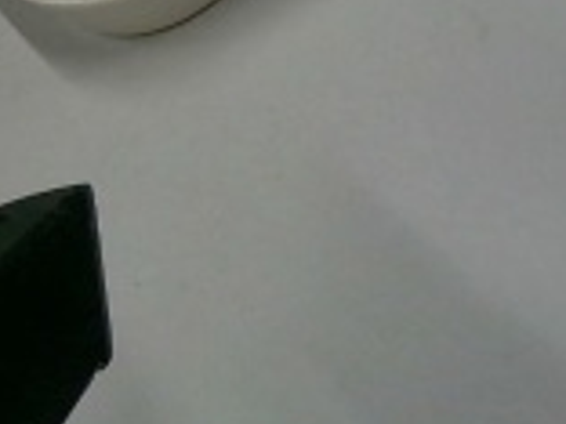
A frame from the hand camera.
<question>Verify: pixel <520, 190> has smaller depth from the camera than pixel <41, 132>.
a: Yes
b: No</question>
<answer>a</answer>
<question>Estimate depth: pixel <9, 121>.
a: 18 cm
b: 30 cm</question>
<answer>a</answer>
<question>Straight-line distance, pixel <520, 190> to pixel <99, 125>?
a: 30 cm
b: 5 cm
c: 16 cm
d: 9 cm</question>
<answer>d</answer>
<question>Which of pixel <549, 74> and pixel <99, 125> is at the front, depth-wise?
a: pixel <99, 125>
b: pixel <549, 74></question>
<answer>b</answer>
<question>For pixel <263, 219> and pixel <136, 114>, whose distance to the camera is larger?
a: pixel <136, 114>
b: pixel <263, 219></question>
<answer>a</answer>
